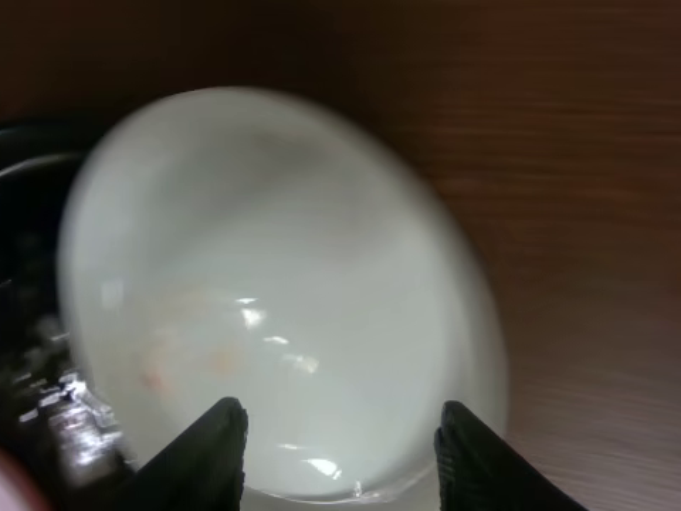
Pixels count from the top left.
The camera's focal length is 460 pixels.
How far should you strafe to line up with the white plate @ (x=274, y=284)? -> 2.7 centimeters left
How much more forward travel do the fingers need to be level with the white plate @ (x=274, y=284)? -> about 9.9 centimeters
